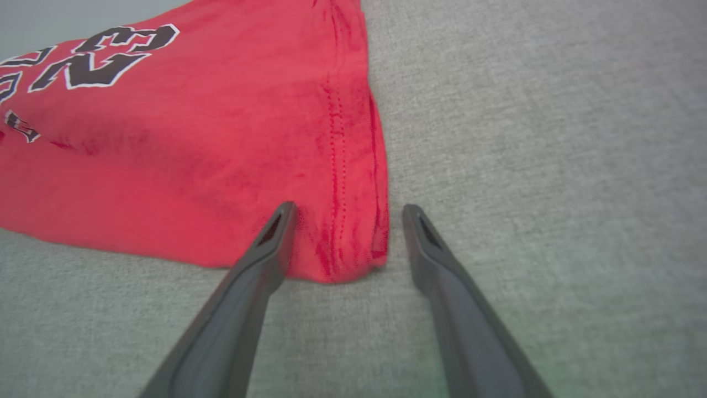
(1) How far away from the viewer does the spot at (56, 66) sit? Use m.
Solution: about 0.166 m
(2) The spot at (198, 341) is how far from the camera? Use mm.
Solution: about 56 mm
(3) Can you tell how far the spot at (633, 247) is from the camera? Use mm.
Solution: about 73 mm
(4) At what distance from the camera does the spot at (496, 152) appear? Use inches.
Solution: about 3.7 in
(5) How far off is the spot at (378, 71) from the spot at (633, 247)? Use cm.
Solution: about 11.3 cm
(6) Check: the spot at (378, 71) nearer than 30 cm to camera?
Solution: yes
